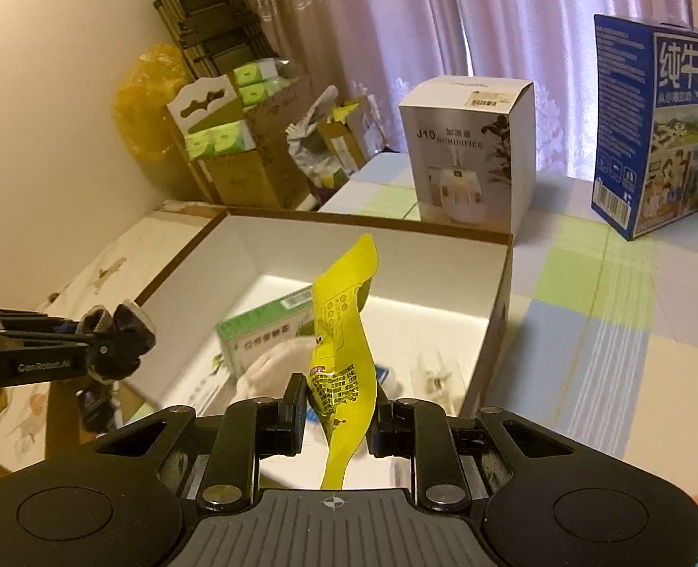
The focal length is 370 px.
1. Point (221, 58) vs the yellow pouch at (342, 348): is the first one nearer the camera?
no
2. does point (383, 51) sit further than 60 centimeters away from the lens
yes
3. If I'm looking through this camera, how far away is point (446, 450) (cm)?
Depth: 7.1 centimeters.
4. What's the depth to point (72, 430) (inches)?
It's 25.8 inches away.
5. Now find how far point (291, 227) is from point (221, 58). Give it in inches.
Roughly 59.7 inches in a straight line.
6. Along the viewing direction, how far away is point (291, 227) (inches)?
I'd say 16.2 inches.
